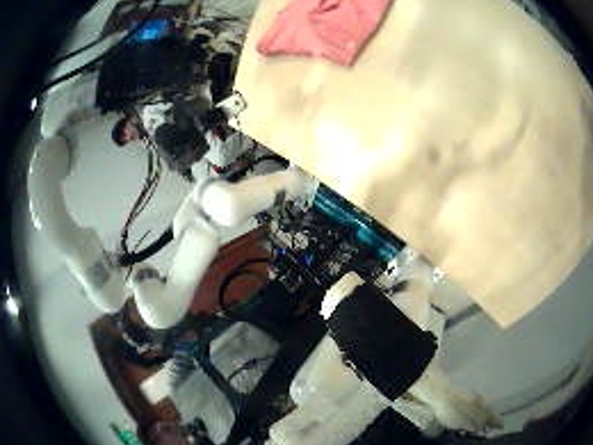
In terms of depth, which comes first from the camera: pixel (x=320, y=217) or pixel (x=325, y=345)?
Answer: pixel (x=325, y=345)
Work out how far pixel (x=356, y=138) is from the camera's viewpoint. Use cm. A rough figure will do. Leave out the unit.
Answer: 36
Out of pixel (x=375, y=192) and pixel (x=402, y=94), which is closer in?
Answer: pixel (x=402, y=94)
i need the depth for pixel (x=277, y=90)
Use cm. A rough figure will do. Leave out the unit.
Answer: 45
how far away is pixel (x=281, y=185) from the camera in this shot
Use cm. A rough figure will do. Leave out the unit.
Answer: 48
